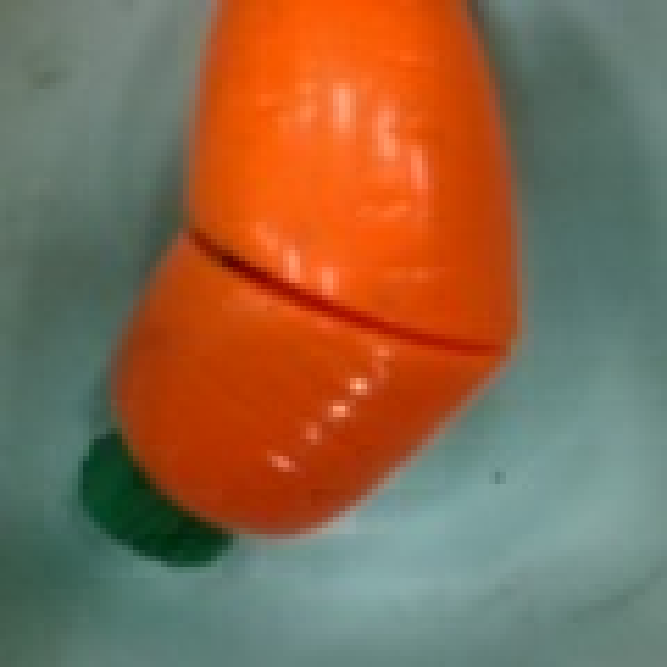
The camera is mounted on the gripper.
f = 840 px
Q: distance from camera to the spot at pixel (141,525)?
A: 95 millimeters
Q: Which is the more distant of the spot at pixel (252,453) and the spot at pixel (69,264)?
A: the spot at pixel (69,264)
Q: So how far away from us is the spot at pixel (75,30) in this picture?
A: 94 millimeters
